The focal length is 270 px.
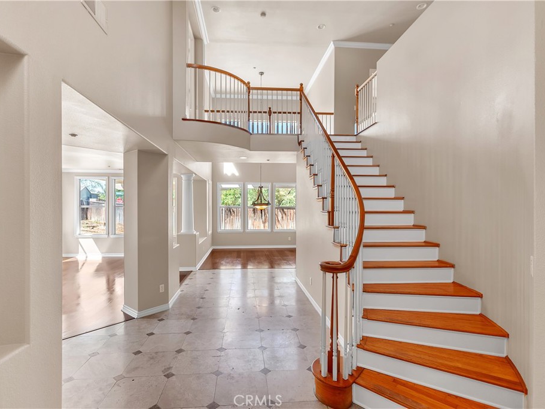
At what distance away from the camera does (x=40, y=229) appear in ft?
4.89

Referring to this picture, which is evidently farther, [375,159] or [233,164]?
[233,164]

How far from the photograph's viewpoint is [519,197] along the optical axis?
225 cm

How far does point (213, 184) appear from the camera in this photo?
1007 centimetres

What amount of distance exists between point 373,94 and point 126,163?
4.78 meters

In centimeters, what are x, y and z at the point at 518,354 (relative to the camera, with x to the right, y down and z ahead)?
(193, 118, 220)

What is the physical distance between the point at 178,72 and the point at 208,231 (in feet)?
18.5

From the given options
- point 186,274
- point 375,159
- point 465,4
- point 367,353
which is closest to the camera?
point 367,353

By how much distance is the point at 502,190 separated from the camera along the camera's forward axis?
2.44 meters

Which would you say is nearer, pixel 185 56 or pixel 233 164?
pixel 185 56

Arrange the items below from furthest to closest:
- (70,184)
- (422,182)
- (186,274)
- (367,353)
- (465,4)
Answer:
(70,184) > (186,274) > (422,182) > (465,4) > (367,353)

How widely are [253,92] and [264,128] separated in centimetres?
172

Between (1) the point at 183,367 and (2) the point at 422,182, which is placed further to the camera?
(2) the point at 422,182

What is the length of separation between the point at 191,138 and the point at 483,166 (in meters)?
3.82

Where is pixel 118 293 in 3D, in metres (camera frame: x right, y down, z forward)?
(-2.90, 1.67, 5.02)

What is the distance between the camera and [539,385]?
1141 mm

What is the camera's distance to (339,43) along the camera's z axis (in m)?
7.21

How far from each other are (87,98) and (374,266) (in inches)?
122

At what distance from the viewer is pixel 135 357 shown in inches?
114

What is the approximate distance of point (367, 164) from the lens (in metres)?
5.15

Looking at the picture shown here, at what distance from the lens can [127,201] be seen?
399 cm

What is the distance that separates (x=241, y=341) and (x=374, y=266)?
1.79 metres

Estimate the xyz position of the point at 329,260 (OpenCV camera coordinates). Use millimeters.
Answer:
(749, 731, 3596)
